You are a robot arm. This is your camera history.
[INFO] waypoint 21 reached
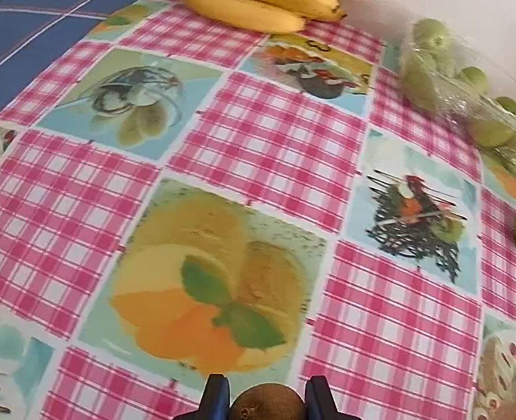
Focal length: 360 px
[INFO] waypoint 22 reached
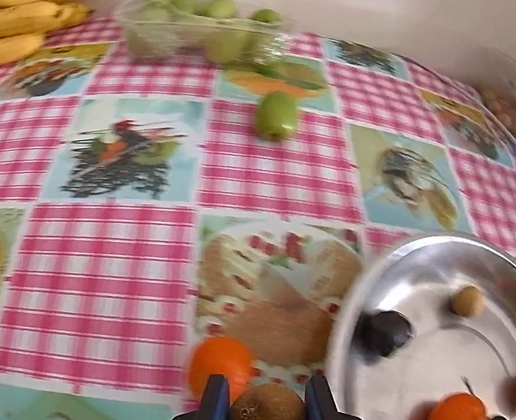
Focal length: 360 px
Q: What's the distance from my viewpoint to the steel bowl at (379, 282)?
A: Approximately 206 mm.
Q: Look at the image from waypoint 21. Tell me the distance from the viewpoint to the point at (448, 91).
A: Approximately 291 mm.
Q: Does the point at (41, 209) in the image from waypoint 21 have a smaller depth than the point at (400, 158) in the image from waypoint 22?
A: Yes.
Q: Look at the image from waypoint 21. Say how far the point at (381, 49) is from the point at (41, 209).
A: Approximately 398 mm.
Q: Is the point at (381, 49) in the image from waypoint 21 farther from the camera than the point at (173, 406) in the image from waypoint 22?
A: Yes.
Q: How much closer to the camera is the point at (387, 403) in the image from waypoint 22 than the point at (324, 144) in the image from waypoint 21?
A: 88 mm.
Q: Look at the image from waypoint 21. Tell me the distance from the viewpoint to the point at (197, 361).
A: Approximately 171 mm.
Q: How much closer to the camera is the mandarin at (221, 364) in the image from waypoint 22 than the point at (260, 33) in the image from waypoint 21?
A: 201 mm.
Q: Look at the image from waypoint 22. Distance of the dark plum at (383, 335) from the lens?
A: Approximately 192 mm.
